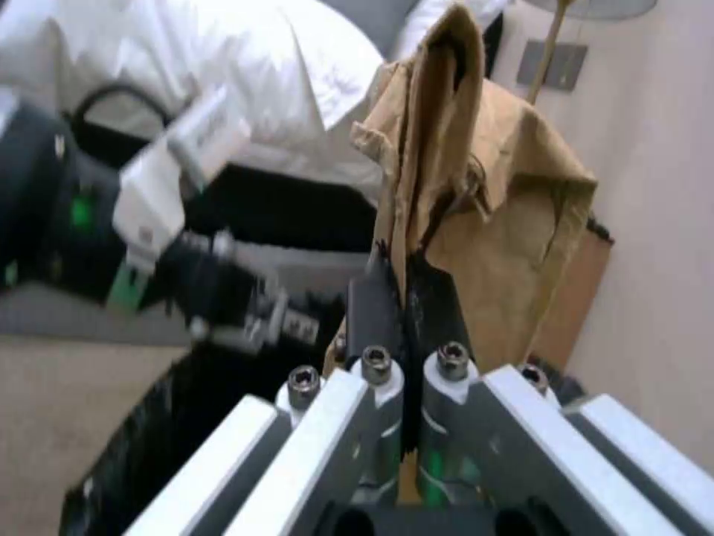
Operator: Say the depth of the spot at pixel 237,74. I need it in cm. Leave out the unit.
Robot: 68
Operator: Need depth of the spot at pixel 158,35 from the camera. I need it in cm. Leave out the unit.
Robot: 60
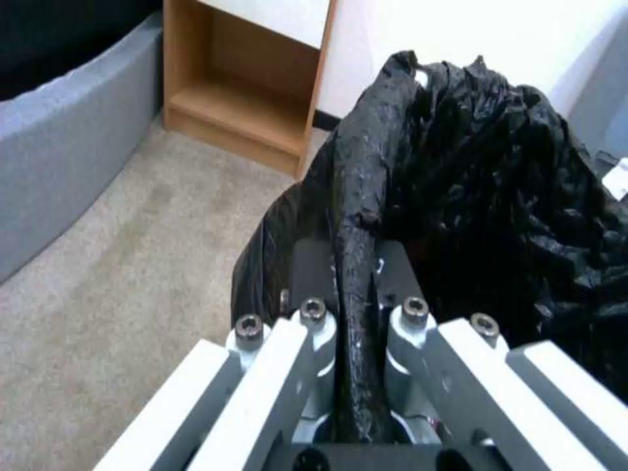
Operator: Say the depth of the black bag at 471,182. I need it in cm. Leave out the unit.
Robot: 19
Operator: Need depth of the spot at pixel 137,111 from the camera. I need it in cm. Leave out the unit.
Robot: 76
